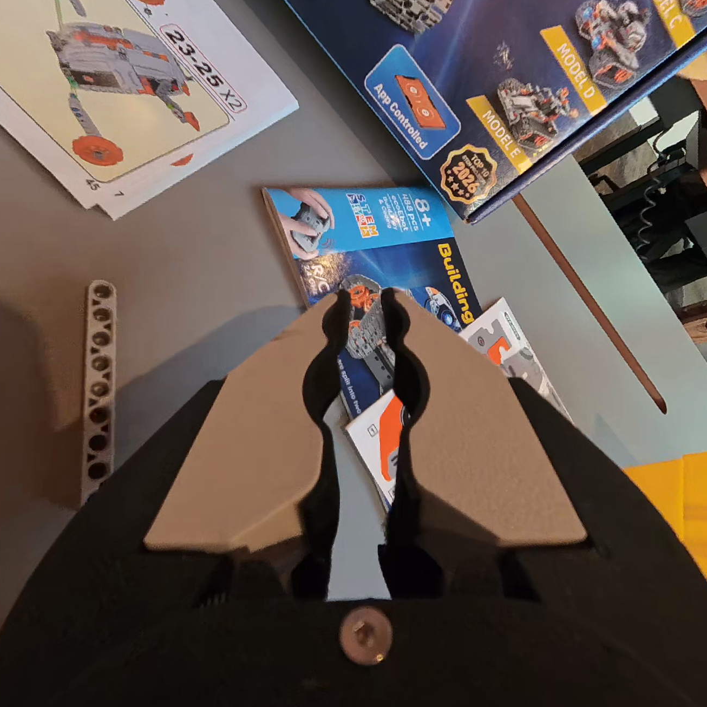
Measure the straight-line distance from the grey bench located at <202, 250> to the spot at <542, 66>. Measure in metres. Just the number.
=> 0.184
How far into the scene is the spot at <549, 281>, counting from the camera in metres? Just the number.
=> 0.342
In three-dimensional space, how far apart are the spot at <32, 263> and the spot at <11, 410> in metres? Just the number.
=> 0.046
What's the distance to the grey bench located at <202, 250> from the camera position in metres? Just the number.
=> 0.177
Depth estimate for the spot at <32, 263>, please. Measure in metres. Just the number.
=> 0.143
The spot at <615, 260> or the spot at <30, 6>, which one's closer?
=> spot at <30, 6>
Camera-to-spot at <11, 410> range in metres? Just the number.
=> 0.131
